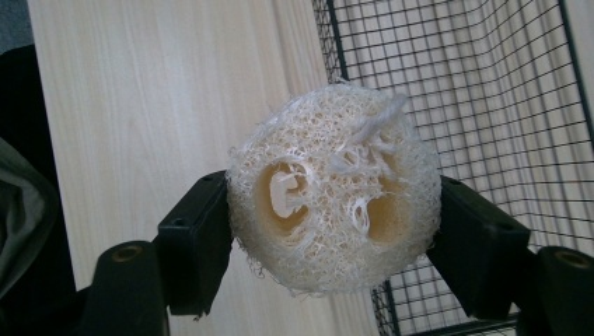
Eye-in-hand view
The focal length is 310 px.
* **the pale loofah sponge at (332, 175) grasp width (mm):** 53
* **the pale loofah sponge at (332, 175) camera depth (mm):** 73
